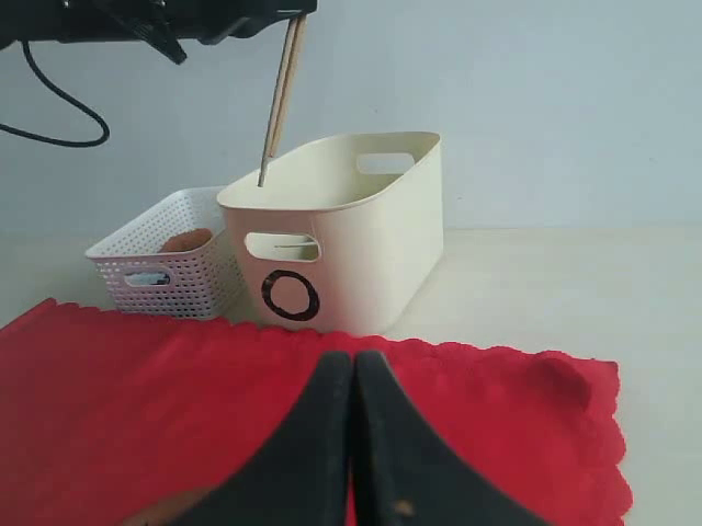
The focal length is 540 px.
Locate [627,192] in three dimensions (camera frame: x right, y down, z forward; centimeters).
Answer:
(31.7, -5.7, 62.1)

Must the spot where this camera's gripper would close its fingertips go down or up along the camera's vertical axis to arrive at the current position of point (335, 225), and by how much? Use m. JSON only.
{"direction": "up", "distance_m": 0.045}

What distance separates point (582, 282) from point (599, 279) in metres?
0.016

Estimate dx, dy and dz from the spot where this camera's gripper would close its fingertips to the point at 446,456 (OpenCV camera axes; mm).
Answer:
(14, -2, -44)

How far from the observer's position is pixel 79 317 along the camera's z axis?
58.4 centimetres

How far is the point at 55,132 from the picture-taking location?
0.775 metres

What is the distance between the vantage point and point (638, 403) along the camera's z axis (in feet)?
1.278

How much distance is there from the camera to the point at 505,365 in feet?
1.312

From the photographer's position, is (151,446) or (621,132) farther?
(621,132)

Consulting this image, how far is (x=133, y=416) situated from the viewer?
16.70 inches

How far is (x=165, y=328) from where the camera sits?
0.535 metres

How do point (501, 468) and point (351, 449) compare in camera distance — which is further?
point (501, 468)

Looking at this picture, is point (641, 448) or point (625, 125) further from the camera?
point (625, 125)

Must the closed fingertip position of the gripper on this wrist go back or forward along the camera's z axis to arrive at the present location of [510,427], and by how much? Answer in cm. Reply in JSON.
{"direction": "forward", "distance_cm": 22.9}

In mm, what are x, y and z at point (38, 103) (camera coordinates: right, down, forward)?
(-432, -193, 759)

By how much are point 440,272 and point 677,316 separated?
0.223 meters

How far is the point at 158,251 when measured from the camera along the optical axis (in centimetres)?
64.1

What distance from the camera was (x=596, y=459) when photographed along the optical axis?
31.8 centimetres

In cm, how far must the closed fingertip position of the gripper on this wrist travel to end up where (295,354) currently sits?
35.5

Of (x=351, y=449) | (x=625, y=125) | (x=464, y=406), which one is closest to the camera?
(x=351, y=449)

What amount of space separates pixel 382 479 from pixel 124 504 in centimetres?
34.6

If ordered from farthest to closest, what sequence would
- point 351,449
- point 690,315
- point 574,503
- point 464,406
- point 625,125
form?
point 625,125 > point 690,315 > point 464,406 > point 574,503 > point 351,449

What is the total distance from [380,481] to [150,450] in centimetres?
37.2

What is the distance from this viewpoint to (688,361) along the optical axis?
0.422m

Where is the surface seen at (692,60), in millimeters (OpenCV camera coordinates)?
(342, -182, 544)

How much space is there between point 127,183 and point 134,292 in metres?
0.289

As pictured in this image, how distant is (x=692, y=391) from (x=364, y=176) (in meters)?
0.399
